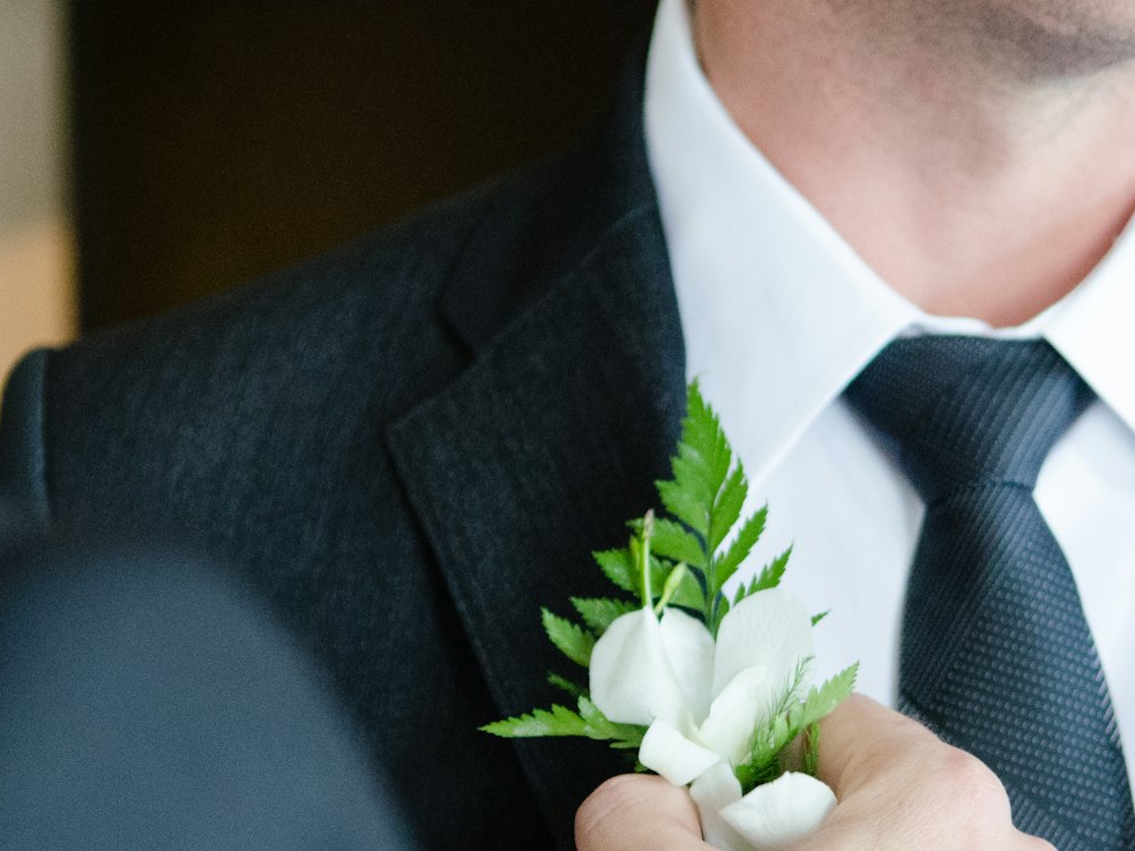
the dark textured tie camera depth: 73.9 centimetres
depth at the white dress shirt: 78.6 centimetres
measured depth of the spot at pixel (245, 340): 83.5 centimetres
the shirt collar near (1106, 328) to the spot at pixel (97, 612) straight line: 42.4 centimetres
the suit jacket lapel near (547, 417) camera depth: 79.3 centimetres
